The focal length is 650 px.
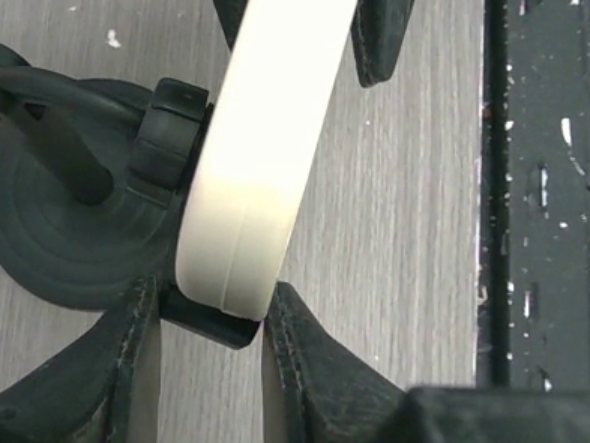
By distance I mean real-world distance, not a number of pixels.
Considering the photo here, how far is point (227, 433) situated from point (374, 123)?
0.167 meters

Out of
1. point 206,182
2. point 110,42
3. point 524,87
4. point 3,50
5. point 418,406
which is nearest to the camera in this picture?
point 418,406

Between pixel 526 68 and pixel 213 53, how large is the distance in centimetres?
16.2

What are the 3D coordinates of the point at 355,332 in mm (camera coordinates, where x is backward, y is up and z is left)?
(-314, -53, -27)

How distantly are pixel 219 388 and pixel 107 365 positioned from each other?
0.219 m

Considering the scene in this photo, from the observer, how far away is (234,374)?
0.303 meters

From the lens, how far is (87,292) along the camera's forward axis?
287mm

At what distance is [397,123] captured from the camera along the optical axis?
1.102 ft

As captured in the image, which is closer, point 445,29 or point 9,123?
point 9,123

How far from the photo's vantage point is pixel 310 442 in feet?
0.225

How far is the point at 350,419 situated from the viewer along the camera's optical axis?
0.235ft

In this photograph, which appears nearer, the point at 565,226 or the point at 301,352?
the point at 301,352

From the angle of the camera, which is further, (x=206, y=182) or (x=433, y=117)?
(x=433, y=117)

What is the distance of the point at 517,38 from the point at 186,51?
17.2 cm

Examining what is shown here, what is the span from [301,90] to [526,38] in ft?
0.972

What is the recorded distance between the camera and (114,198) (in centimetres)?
29.6

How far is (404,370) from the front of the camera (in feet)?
1.031

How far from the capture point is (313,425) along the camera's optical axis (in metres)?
0.070

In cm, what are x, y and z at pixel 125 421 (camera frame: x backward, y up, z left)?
(-8.6, -2.7, 2.3)

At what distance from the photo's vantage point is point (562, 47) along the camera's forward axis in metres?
0.354

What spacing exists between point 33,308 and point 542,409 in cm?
29.6

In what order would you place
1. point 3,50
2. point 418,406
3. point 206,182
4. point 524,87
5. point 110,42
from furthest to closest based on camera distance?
point 524,87
point 110,42
point 3,50
point 206,182
point 418,406

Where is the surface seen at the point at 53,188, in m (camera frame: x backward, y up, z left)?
(-0.293, 0.015, 0.114)
